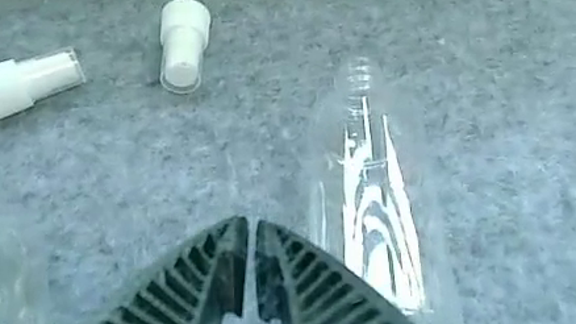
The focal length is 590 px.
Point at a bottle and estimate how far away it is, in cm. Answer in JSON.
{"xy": [374, 217], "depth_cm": 21.1}
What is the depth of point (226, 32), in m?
0.285
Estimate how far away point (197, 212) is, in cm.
21.8
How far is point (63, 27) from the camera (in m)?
0.298
